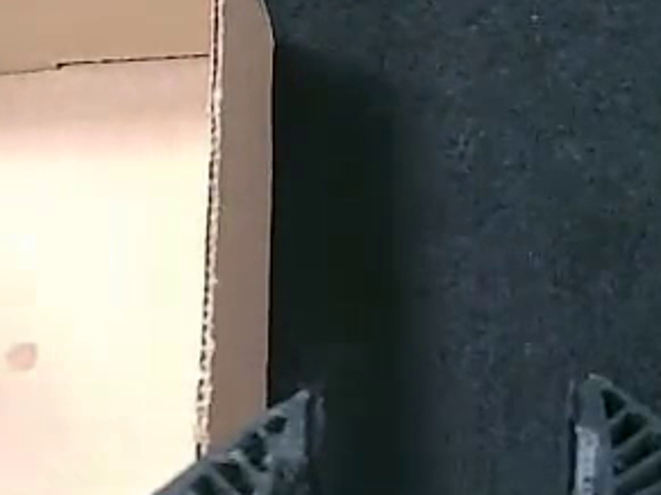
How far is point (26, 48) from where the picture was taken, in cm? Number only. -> 23.7
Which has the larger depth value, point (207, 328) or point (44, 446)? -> point (44, 446)
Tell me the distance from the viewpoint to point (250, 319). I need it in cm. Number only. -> 19.2
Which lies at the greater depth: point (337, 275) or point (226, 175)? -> point (337, 275)
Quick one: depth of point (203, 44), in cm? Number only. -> 23.3
